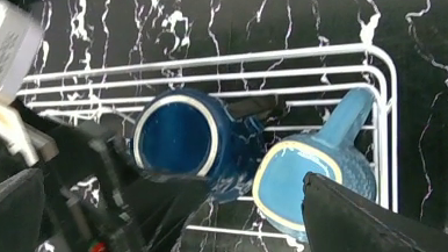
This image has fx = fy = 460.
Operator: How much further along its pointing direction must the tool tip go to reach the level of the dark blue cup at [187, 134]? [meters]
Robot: The dark blue cup at [187, 134] is 0.131 m ahead.
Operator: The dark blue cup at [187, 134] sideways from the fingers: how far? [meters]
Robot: My estimate is 0.011 m to the right.
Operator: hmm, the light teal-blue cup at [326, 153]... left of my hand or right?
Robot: Confirmed: right.
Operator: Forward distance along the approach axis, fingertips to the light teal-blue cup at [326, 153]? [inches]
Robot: I'd say 3.1 in.
